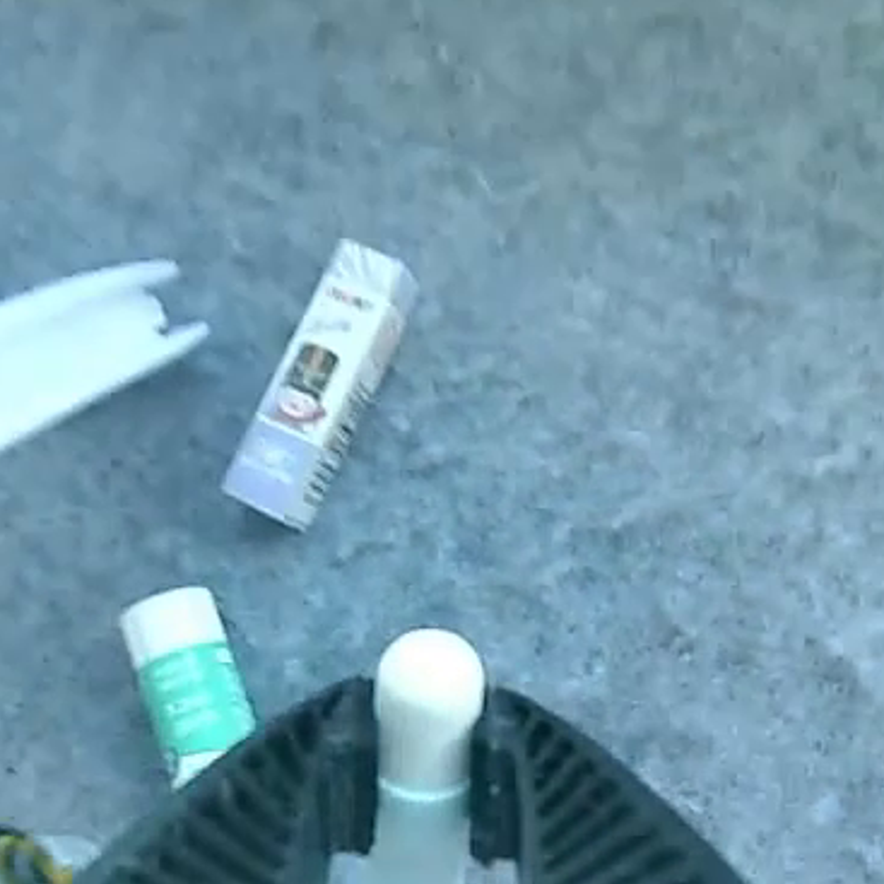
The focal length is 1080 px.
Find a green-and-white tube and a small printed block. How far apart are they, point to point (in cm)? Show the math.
Green-and-white tube: at (186, 680), depth ~ 22.2 cm
Small printed block: at (319, 379), depth ~ 23.5 cm
Gap in the image plane ~ 6.8 cm
Depth gap = 23.5 - 22.2 = 1.3 cm
Total distance = sqrt(gap in the image plane**2 + depth gap**2) = sqrt(6.8**2 + 1.3**2) = 6.9 cm
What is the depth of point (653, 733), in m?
0.219
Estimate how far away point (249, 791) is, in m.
0.106
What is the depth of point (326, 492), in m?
0.243
